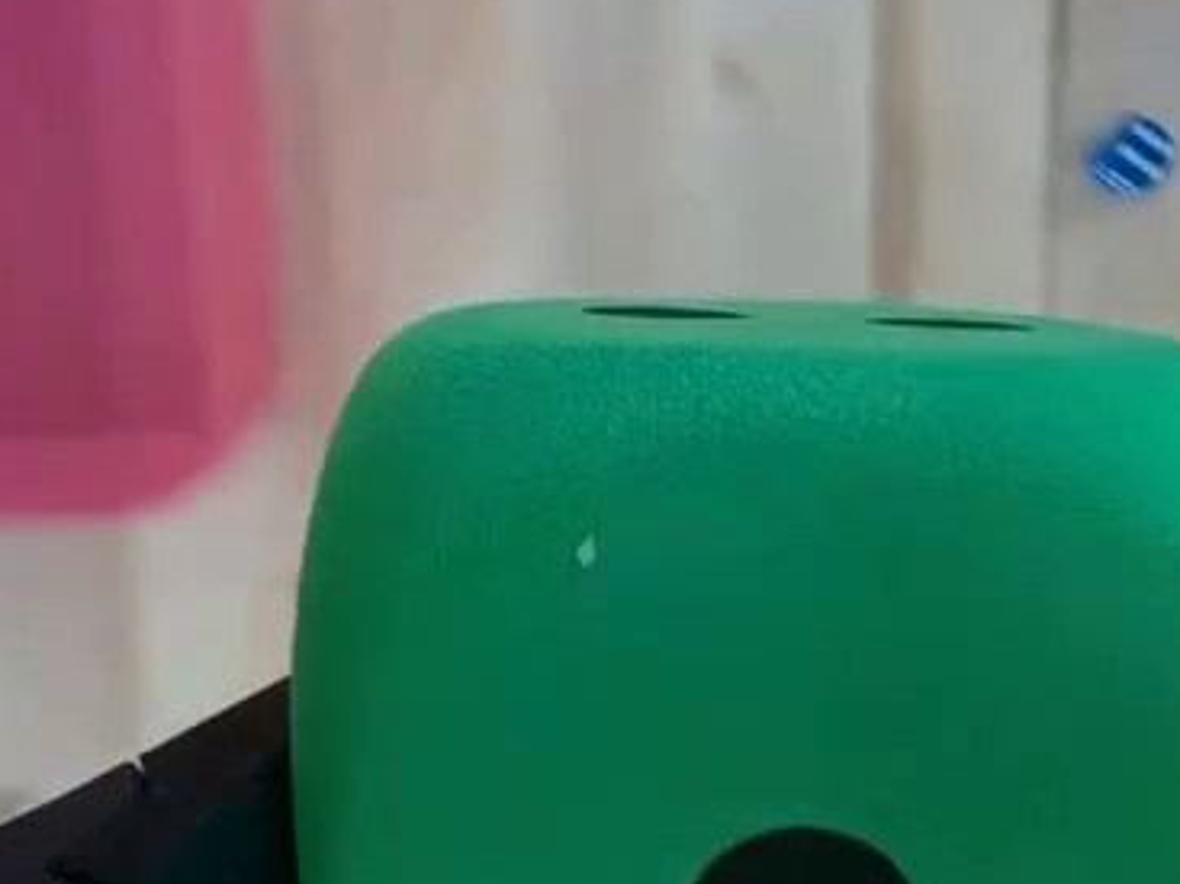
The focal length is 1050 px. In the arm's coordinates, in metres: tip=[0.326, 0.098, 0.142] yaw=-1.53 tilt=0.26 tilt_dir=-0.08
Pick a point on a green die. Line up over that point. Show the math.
Green die: at (815, 702)
Where the gripper would land: (806, 682)
Gap right in the picture ≈ -0.005 m
Gap up in the picture ≈ 0.009 m
Picture right, in the arm's axes = (cos(yaw), sin(yaw)) = (cos(-1.53), sin(-1.53)) = (0.041, -0.999)
Picture up, in the arm's axes = (-sin(yaw), cos(yaw)) = (0.999, 0.041)
Move = gap right · picture right + gap up · picture up = -0.005 · (0.041, -0.999) + 0.009 · (0.999, 0.041) = (0.009, 0.005) m
Target = tip + move = (0.326, 0.098) + (0.009, 0.005) = (0.335, 0.103) m
Distance to move = √(0.009² + 0.005²) = 0.010 m
Lined up already (within 0.02 m)? 0.010 < 0.02, so yes
